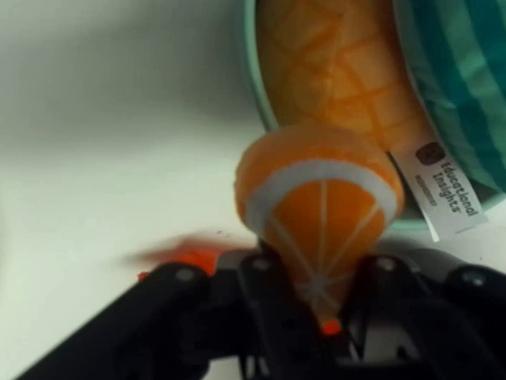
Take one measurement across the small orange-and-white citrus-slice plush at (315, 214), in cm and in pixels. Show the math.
True size ≈ 4.0 cm
Edges: (272, 248), (389, 159)
Apparent size = √((389 - 272)² + (248 - 159)²) = 147 px
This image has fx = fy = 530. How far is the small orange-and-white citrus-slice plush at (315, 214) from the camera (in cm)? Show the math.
Distance from the camera = focal length × true size / apparent size = 530 × 4.0 / 147 = 14.4 cm
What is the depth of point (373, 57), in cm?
18.7
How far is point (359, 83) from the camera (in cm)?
18.9
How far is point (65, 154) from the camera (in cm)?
24.5
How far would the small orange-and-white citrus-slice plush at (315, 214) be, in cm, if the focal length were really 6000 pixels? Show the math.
Distance from the camera = focal length × true size / apparent size = 6000 × 4.0 / 147 = 163.3 cm
